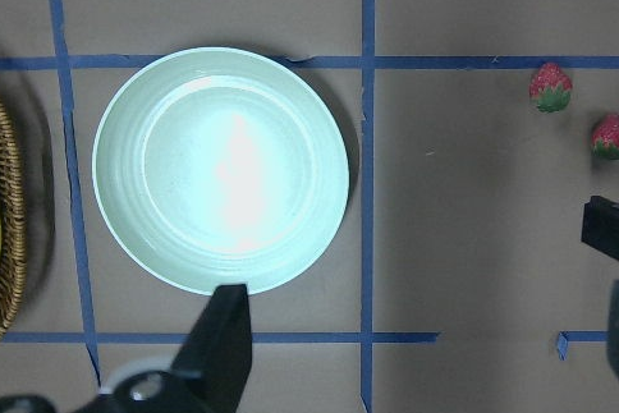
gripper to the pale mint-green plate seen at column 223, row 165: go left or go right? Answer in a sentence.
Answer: The answer is left.
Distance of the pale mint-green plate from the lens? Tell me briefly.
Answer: Looks like 47.3 centimeters.
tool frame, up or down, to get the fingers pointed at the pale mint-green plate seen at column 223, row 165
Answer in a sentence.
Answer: Move down.
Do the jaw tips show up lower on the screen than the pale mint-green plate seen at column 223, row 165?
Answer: Yes.
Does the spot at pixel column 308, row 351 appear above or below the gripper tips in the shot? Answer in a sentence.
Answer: The spot at pixel column 308, row 351 appears below the gripper tips in the shot.
